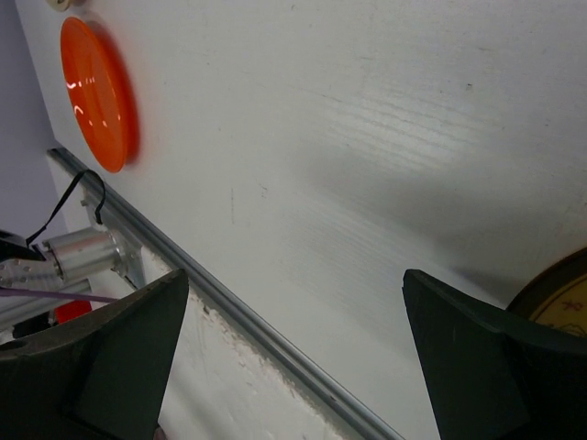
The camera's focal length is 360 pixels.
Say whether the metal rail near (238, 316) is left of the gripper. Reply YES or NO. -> YES
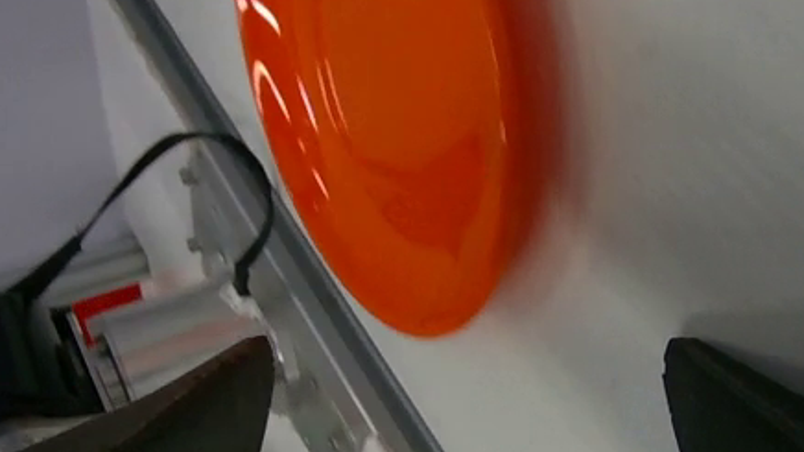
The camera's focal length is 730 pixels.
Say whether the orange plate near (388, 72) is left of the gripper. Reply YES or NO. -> YES
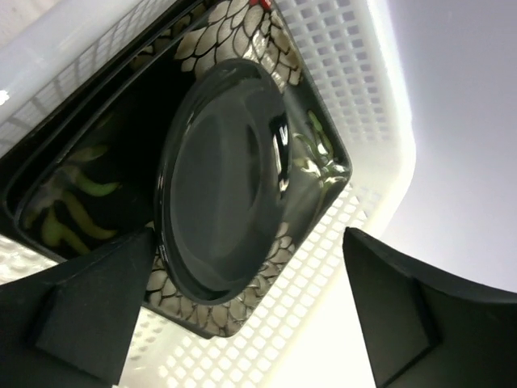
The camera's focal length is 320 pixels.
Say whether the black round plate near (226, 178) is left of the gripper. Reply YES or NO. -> YES
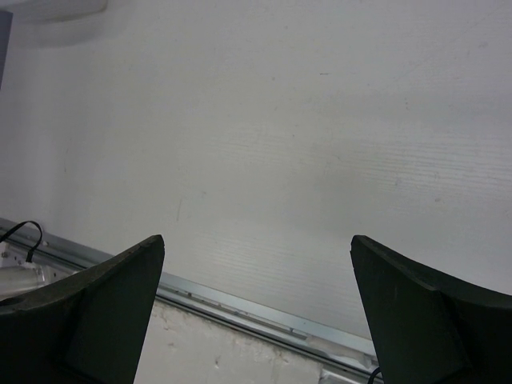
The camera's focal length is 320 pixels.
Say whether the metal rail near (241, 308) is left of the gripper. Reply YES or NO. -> YES
